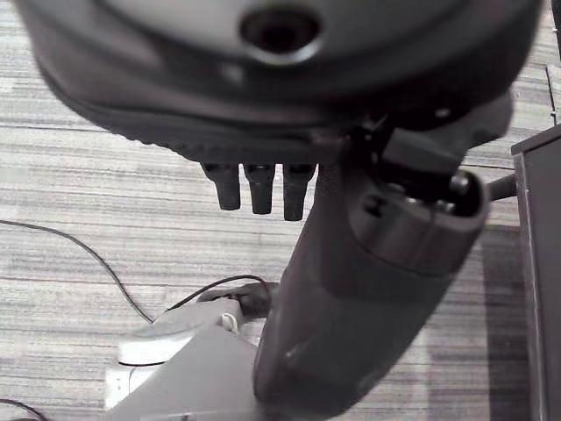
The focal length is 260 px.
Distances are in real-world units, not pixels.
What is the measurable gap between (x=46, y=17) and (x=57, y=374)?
72.0cm

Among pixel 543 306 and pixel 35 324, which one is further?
pixel 35 324

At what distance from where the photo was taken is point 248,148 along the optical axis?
65 millimetres

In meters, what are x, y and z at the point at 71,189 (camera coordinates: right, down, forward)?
(-0.472, -0.070, 0.599)

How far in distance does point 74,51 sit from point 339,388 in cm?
14.0

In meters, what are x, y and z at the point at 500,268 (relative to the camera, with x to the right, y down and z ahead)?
(0.531, 0.118, 0.644)

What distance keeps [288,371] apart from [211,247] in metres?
0.507

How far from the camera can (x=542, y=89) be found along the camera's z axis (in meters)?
0.728

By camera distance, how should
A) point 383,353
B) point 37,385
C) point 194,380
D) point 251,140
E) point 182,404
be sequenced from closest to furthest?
1. point 251,140
2. point 383,353
3. point 182,404
4. point 194,380
5. point 37,385

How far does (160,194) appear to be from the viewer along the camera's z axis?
61.2 centimetres

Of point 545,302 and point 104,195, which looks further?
point 104,195

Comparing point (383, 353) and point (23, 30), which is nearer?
point (383, 353)

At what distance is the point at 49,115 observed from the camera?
62.0 cm

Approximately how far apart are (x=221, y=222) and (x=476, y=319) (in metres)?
0.631

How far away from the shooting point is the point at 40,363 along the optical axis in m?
0.534

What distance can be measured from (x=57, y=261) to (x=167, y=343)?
441mm

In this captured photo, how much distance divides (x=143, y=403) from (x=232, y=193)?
17.0cm

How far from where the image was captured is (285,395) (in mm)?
135

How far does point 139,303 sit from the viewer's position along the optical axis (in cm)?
57.2

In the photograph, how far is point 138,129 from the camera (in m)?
0.063

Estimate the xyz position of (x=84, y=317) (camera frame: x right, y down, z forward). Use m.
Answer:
(-0.411, 0.204, 0.556)

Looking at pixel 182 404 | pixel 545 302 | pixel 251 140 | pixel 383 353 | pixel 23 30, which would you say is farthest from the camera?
pixel 23 30

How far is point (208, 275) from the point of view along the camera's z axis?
588 millimetres
